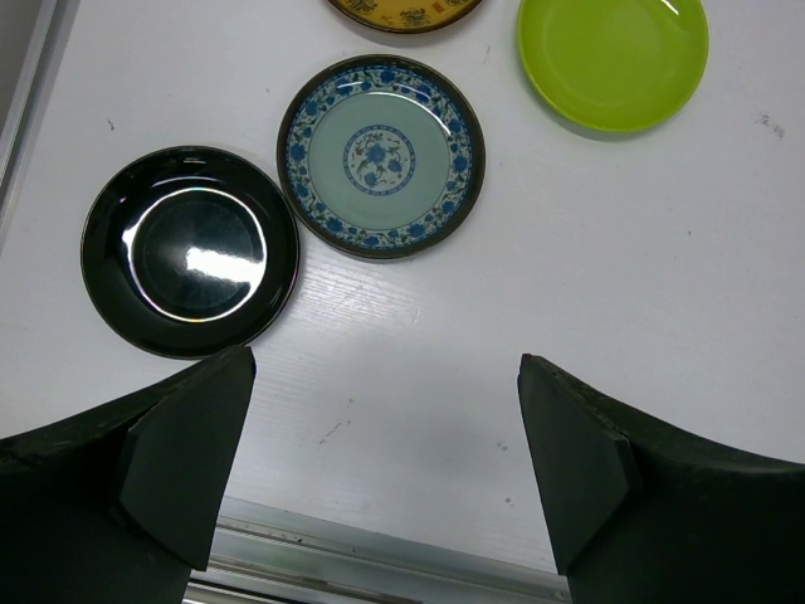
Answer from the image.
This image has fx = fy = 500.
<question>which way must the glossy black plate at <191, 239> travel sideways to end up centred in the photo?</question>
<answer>right</answer>
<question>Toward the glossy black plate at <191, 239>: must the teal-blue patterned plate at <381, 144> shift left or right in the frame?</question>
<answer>left</answer>
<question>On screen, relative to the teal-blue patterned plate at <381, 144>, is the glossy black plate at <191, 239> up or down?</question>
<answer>down</answer>
